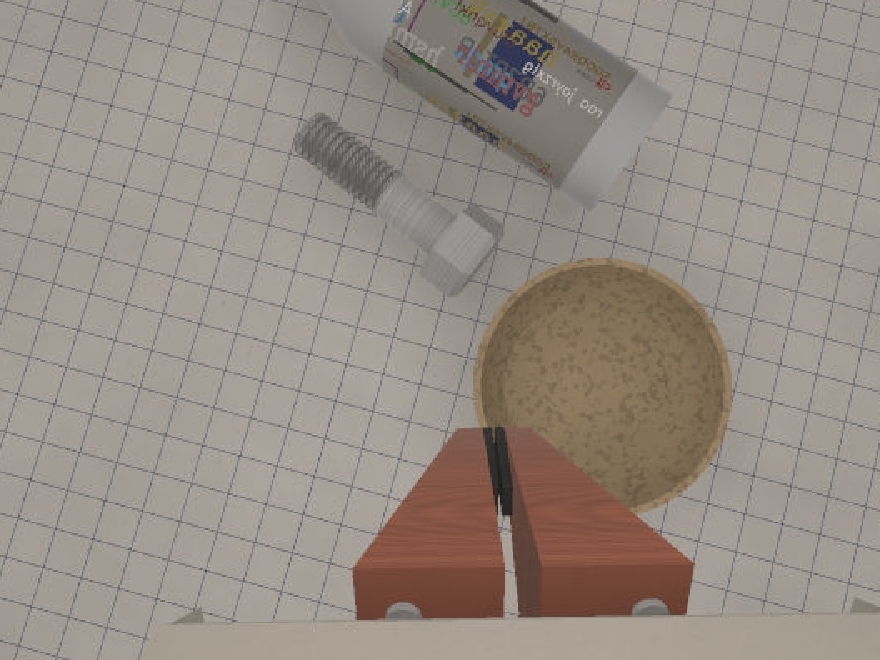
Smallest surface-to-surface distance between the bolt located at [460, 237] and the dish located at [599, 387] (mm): 16 millimetres
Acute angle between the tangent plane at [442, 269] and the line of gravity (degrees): 31 degrees
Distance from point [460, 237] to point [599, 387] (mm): 85 millimetres
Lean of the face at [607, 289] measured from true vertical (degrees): 32 degrees
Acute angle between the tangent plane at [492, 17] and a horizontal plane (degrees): 5 degrees
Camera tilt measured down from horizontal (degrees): 86 degrees
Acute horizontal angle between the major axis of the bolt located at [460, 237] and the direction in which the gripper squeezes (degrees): 39 degrees
